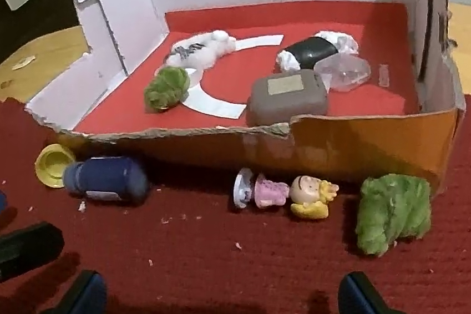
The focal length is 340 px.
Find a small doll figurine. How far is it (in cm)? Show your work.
Pixel: (310, 193)
Opposite edges: (302, 218), (318, 179)
Size in the image = √((318 - 302)² + (218 - 179)²) = 42 px
Actual size ≈ 2.0 cm
Distance = focal length · actual size / size in the image = 340 · 2.0 / 42 = 16.2 cm
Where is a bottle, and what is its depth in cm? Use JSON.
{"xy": [116, 178], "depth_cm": 18.5}
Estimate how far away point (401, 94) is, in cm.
20.4
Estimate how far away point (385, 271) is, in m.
0.135
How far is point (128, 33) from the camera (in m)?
0.315
